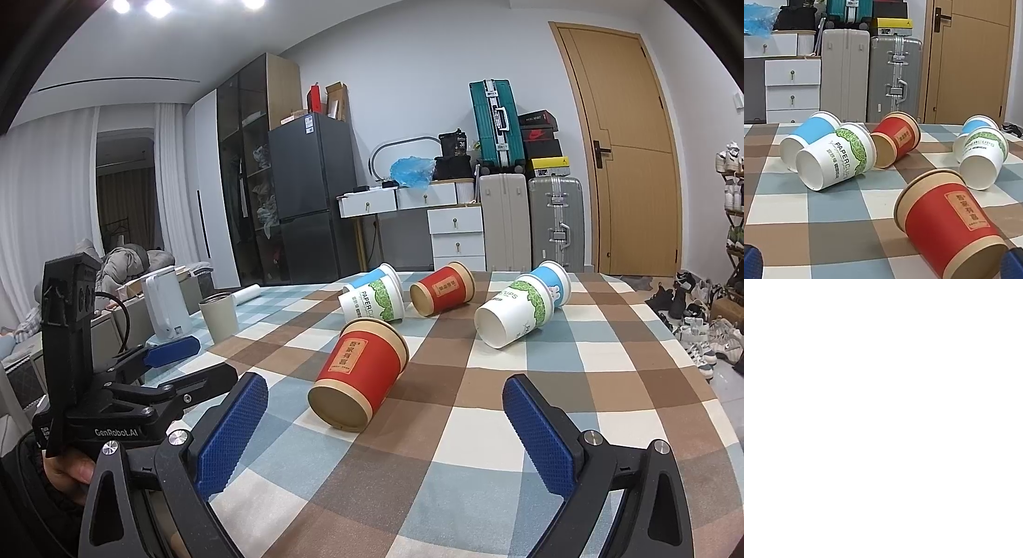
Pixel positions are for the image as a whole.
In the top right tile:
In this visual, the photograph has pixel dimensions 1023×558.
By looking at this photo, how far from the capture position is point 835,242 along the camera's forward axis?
0.246 m

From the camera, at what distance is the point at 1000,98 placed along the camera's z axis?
271.7 cm

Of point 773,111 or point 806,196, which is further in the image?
point 773,111

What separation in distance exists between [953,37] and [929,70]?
394 mm

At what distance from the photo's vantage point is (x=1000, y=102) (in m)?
2.732

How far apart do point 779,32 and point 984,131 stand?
1558 millimetres

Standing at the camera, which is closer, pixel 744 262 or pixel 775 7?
pixel 744 262

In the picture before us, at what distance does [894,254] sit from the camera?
236 millimetres

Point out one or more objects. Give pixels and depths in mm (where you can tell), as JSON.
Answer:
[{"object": "white-green cup", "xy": [836, 163], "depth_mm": 331}, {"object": "red cup", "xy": [948, 228], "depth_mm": 193}, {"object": "blue cup", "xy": [811, 138]}]

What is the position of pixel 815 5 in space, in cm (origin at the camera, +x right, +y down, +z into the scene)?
(-46.4, -93.6, 178.3)

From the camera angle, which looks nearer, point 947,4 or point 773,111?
point 773,111

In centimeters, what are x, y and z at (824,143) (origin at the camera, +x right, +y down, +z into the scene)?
(-7.2, 0.4, 34.0)

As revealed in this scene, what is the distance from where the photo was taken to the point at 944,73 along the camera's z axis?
2.473 m

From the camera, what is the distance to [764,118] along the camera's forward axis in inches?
81.55

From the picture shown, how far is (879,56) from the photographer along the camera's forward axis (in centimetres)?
176.8

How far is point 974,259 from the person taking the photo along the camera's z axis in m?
0.174

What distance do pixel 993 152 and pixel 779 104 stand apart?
1.571m

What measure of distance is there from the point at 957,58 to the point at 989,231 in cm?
249.9
